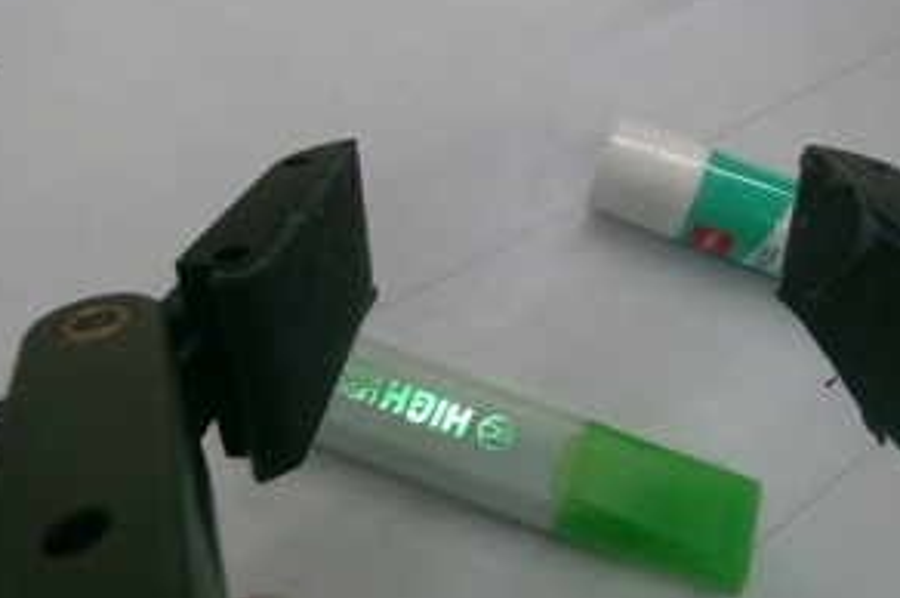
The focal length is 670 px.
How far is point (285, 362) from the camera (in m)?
0.080
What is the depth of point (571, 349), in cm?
16.5
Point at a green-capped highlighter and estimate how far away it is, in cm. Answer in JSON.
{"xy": [608, 491], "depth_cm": 13.4}
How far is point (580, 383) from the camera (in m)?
0.161
